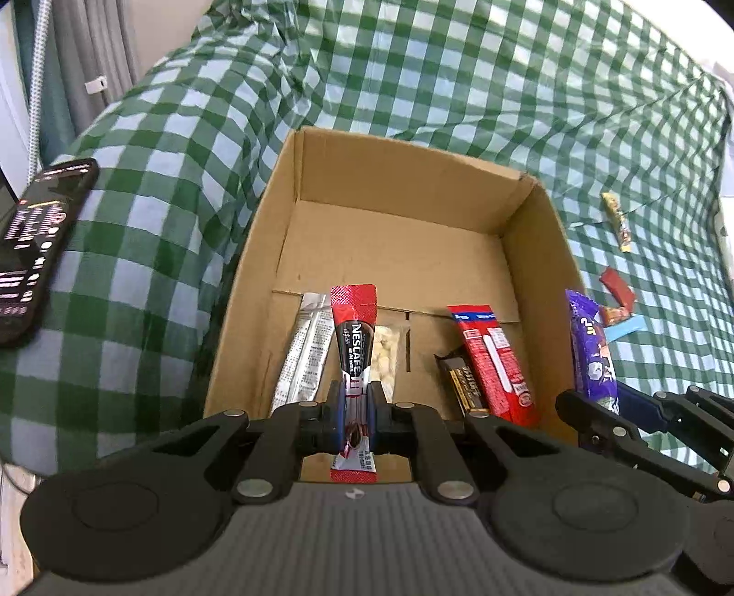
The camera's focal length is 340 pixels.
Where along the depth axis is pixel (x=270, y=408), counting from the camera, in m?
0.25 m
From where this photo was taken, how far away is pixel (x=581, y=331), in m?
0.15 m
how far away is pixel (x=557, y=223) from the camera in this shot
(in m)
0.30 m
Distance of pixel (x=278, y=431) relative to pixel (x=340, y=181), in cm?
32 cm
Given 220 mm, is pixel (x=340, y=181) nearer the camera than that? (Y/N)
N
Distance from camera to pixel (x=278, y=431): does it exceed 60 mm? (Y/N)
Y
